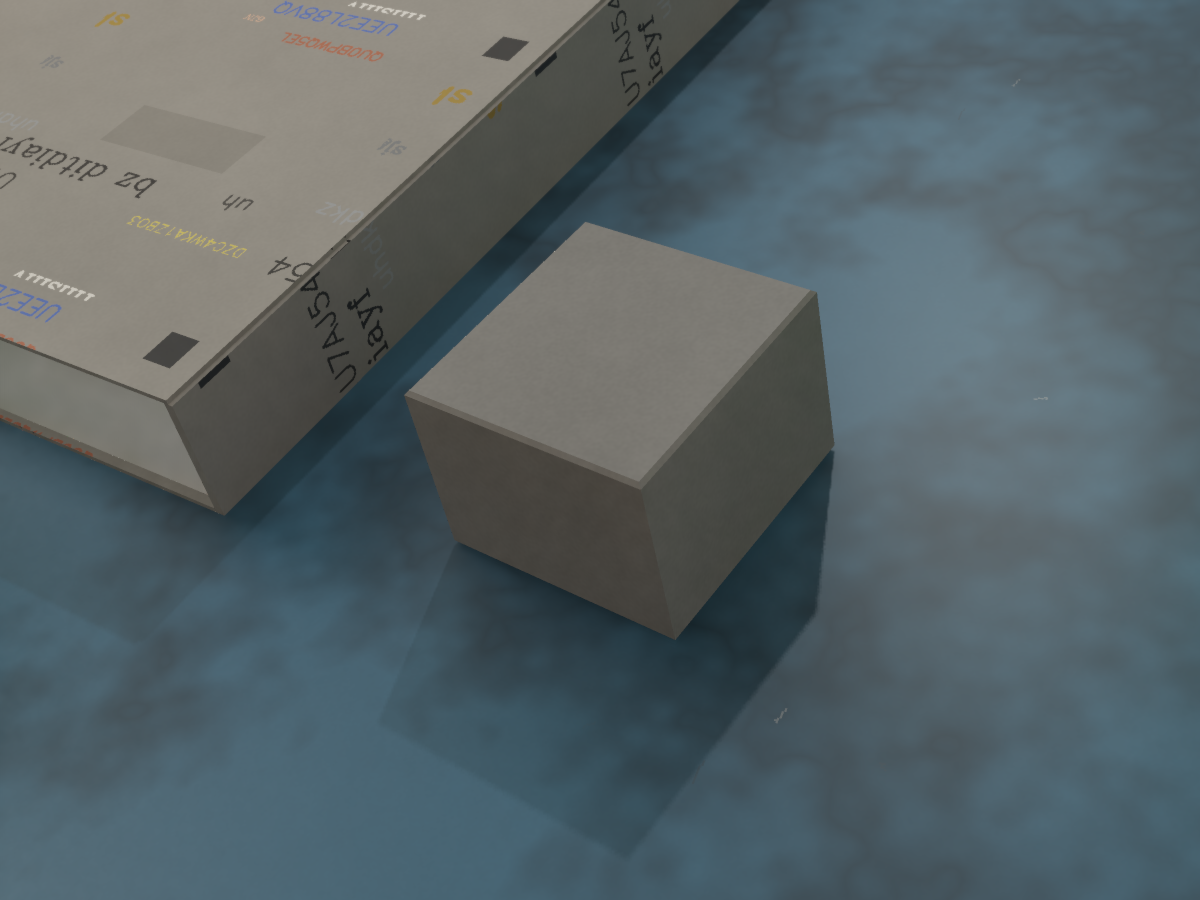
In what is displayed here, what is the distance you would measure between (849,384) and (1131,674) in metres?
0.076

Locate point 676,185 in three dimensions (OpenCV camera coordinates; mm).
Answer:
(16, -54, 347)

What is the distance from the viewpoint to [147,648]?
0.280 metres

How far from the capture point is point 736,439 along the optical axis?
0.838 feet

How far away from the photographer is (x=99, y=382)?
297 millimetres

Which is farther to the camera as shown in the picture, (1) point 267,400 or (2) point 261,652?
(1) point 267,400

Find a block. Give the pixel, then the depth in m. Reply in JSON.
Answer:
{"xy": [628, 422], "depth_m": 0.247}

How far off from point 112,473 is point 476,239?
84 mm

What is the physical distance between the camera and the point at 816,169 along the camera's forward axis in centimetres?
34.2

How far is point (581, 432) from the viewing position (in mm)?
247

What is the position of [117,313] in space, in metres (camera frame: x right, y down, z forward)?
(-0.086, -0.024, 0.302)

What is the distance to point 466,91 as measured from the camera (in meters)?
0.335

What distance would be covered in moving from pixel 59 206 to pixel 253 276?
0.055 m

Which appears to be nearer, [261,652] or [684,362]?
[684,362]

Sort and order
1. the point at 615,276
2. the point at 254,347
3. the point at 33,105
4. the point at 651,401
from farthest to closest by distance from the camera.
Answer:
the point at 33,105
the point at 254,347
the point at 615,276
the point at 651,401

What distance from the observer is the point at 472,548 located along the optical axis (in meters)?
0.283

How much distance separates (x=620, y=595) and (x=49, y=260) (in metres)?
0.134

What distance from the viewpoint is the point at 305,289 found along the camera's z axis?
0.300m
